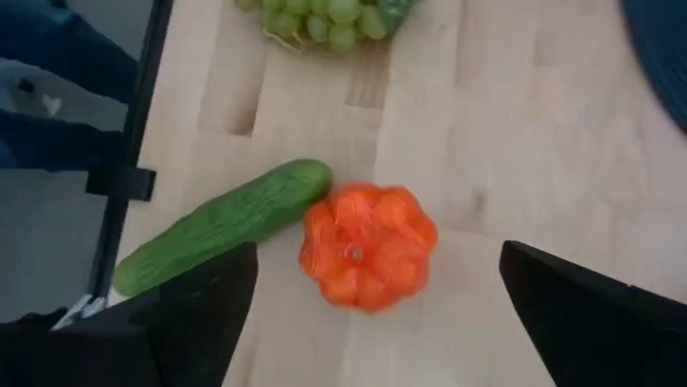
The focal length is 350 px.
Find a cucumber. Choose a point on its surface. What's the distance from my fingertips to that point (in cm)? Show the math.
Where the fingertips would meet: at (378, 254), depth ≈ 10.9 cm
Cucumber: at (221, 226), depth ≈ 21.8 cm
Forward = object depth - fingertip depth = 21.8 - 10.9 = 10.9 cm
Right of the fingertips ≈ -8.8 cm
Down from the fingertips ≈ 0.1 cm
Straight-line distance = √(forward² + right² + down²) = √(10.9² + (-8.8)² + 0.1²) = 14.0 cm
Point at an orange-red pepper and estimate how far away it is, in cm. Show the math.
Pixel: (368, 246)
Edge pixels: (304, 239), (430, 255)
Size in pixels = √((430 - 304)² + (255 - 239)²) = 127 px
Actual size ≈ 6.8 cm
Depth = focal length · actual size / size in pixels = 350 · 6.8 / 127 = 18.7 cm
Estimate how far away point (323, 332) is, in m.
0.231
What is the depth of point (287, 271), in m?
0.240
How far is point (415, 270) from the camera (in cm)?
17.9
